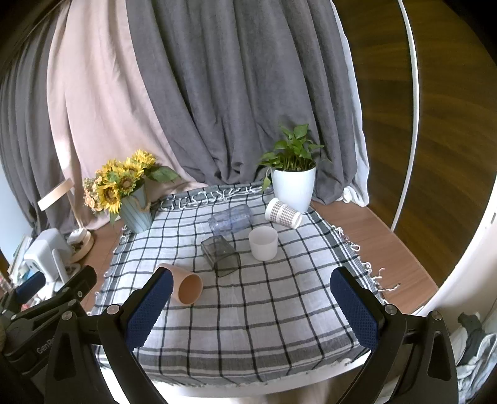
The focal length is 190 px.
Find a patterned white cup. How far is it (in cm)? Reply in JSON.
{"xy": [278, 212], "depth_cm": 54.0}
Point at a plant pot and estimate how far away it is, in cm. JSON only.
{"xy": [294, 187], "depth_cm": 54.0}
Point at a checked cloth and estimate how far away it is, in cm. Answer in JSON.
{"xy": [270, 320], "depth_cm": 32.6}
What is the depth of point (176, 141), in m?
0.625
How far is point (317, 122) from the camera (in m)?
0.542
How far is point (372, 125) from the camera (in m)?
0.465
